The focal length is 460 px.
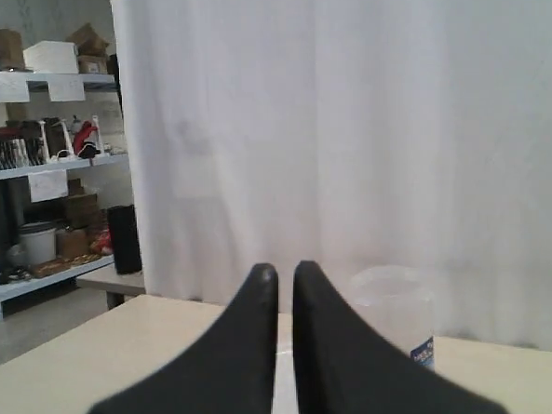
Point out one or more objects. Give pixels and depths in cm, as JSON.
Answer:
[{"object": "container", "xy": [397, 307], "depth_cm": 44.1}]

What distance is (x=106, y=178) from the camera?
413.1 cm

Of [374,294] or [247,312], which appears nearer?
[247,312]

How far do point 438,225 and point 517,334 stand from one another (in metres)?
0.182

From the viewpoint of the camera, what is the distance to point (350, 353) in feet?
0.247

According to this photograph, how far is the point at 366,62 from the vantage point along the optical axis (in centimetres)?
67.2

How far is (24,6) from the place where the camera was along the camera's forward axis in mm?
3803

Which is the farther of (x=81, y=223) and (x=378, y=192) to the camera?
(x=81, y=223)

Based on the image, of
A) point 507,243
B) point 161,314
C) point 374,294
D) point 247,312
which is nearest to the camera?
point 247,312

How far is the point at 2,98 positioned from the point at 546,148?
144.24 inches

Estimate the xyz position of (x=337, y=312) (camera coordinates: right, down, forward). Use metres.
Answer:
(0.012, 0.021, 0.091)

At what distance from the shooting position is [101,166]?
4.115 metres

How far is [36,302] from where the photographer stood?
335.3 centimetres

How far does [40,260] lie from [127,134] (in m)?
3.159

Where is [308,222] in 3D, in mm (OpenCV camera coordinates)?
(56, 27, 784)

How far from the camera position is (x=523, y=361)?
624 mm

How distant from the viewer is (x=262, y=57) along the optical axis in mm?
759

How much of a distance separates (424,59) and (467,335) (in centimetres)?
40.9
